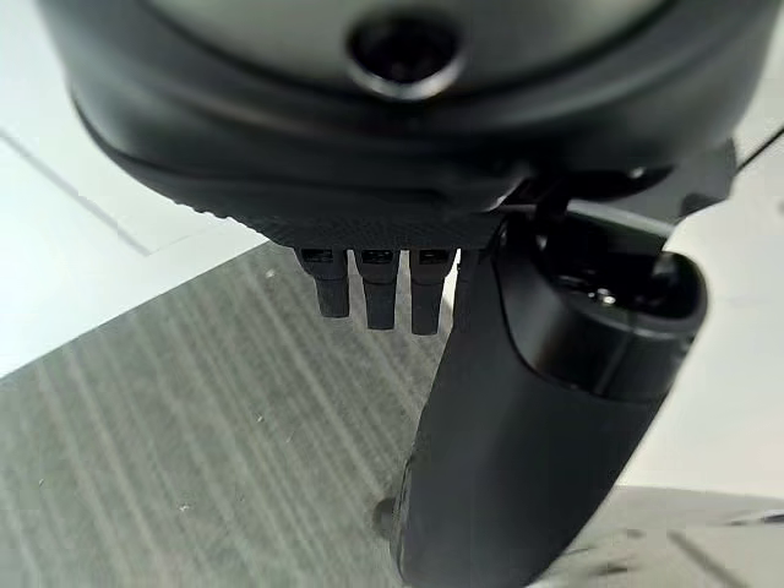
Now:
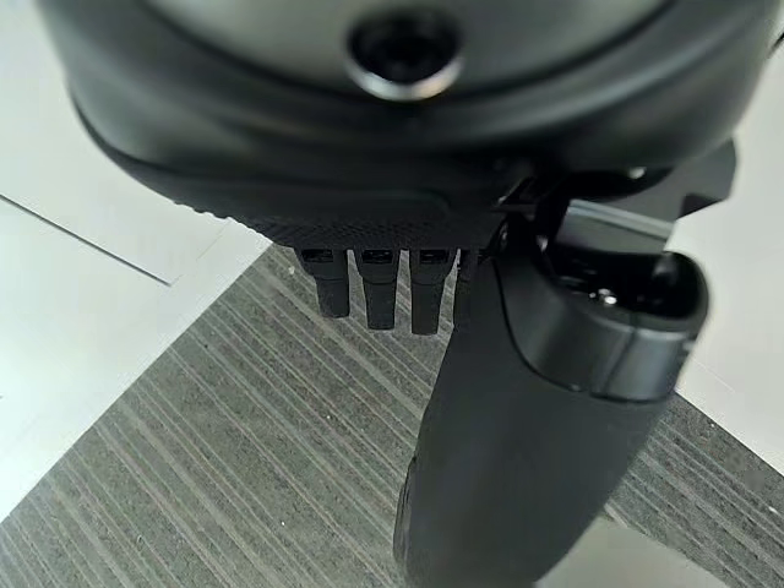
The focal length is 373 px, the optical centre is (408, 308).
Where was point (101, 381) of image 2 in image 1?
[54, 324]
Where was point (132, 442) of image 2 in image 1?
[64, 391]
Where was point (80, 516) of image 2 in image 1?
out of view
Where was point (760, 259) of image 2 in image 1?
hidden
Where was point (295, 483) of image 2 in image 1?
[208, 474]
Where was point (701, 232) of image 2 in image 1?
hidden
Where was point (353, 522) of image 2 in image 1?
[250, 527]
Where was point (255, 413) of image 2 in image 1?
[191, 396]
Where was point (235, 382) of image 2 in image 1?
[182, 362]
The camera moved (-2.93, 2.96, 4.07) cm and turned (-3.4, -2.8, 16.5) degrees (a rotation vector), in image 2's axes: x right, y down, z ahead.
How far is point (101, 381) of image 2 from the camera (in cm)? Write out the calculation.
Match in image 1: (54, 324)
Lens distortion: small
With the camera's turn undone = (54, 324) rotated by (3.4, 2.8, -16.5) degrees = (104, 394)
Shift in y = 394 - 381 = 13 px
Pixels from centre = 394 - 308 = 86 px
Depth = (focal length * move down - pixels from centre * move ahead) / shift = (373 * 2.96 - 86 * 4.07) / 13 = (1104.08 - 350.02) / 13 = 754.06 / 13 = 58.0 cm
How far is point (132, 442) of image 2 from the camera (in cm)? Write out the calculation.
Match in image 1: (64, 391)
Lens distortion: small
With the camera's turn undone = (64, 391) rotated by (3.4, 2.8, -16.5) degrees = (134, 451)
Shift in y = 451 - 442 = 9 px, too small to triangulate
Depth ≈ 59.6 cm
